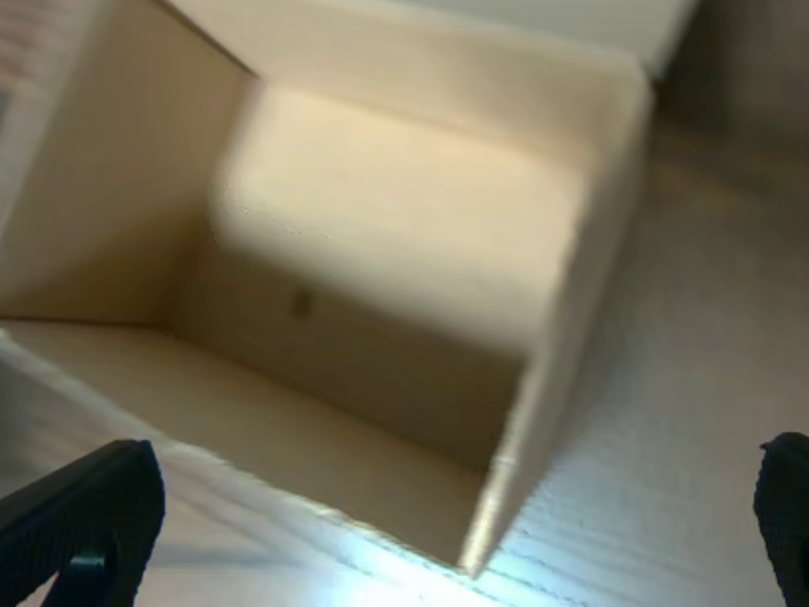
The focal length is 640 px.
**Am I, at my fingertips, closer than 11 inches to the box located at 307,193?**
Yep

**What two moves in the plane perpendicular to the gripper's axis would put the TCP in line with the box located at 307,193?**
2.7 inches to the left; 1.0 inches down

